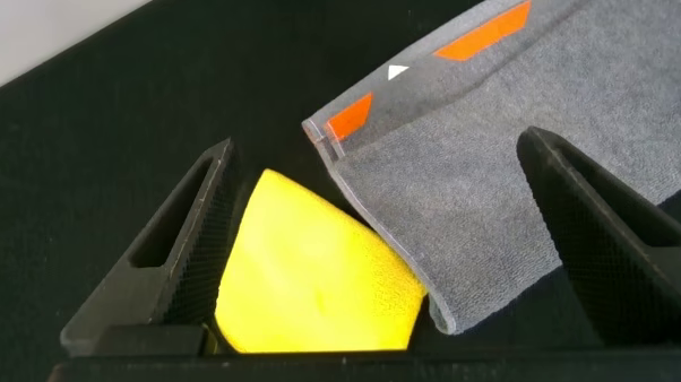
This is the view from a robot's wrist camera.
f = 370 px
(1) Distance from the grey towel located at <505, 159> to the yellow towel located at <312, 291>? Answer in cm.
Solution: 18.0 centimetres
(2) Need depth of the yellow towel located at <312, 291> from the camera. Answer in cm.
Solution: 23.4 centimetres
(3) Is the grey towel located at <505, 159> at less than 61 centimetres from the camera? Answer yes or no.
Solution: Yes
(4) depth check: the point at <111, 285> vs the point at <560, 74>, which is farther
Solution: The point at <560, 74>
